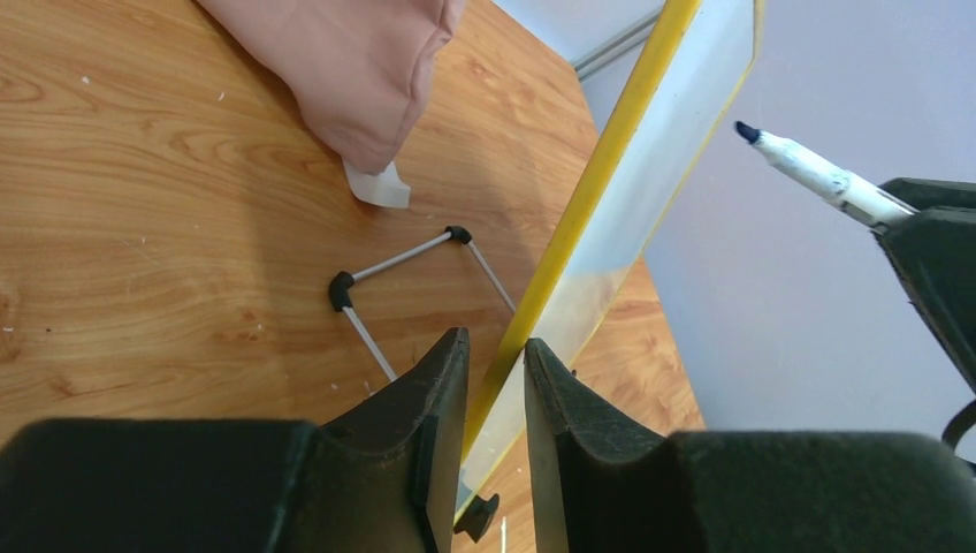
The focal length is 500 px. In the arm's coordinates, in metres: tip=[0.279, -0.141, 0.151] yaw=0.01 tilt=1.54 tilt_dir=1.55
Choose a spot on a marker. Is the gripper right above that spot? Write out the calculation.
Marker: at (848, 192)
Spot straight below the gripper: (494, 343)
Error right in the image ~ 0.031 m
Error up in the image ~ 0.025 m
Image right, in the arm's axes = (cos(yaw), sin(yaw)) = (cos(0.01), sin(0.01)) = (1.000, 0.010)
Image up, in the arm's axes = (-sin(yaw), cos(yaw)) = (-0.010, 1.000)
Move = error right * image right + error up * image up = 0.031 * (1.000, 0.010) + 0.025 * (-0.010, 1.000) = (0.031, 0.025) m
Goal = tip + move = (0.279, -0.141) + (0.031, 0.025) = (0.310, -0.116) m
Length of the move = sqrt(0.031**2 + 0.025**2) = 0.040 m
Lined up (within 0.02 m)? 0.040 >= 0.02, so no
